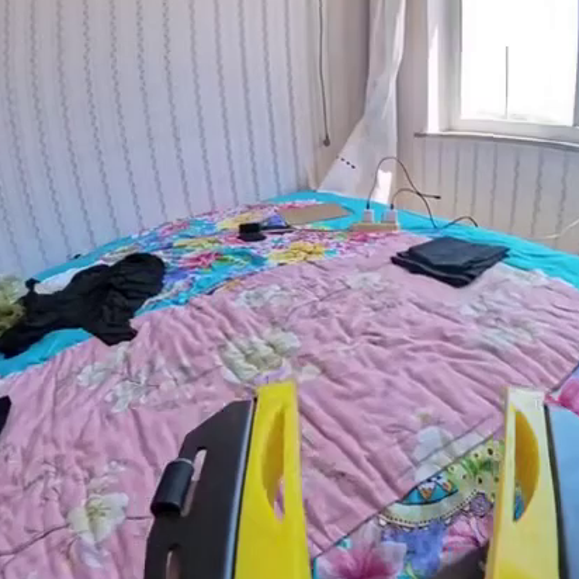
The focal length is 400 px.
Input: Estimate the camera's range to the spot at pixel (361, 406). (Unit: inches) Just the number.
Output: 21.5
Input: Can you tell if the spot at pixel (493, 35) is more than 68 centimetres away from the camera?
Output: Yes
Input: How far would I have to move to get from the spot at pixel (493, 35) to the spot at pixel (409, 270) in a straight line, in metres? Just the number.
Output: 1.587
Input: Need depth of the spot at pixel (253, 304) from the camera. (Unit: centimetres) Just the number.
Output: 93.6
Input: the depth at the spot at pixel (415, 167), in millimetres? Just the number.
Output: 2173
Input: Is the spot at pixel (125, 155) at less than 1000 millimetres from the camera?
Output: No
